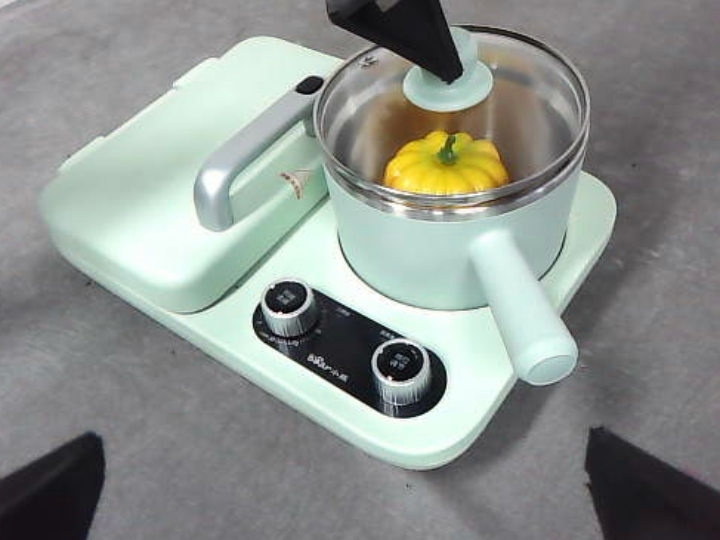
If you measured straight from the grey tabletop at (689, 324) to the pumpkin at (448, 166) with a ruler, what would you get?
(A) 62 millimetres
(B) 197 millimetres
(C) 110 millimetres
B
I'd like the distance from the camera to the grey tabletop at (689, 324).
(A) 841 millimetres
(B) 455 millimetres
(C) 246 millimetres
B
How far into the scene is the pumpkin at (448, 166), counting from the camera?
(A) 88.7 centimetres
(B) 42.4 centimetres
B
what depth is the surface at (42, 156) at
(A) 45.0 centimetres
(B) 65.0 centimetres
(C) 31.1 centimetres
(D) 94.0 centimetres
B
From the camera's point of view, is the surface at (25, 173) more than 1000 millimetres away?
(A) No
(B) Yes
A
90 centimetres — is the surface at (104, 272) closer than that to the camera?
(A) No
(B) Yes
B
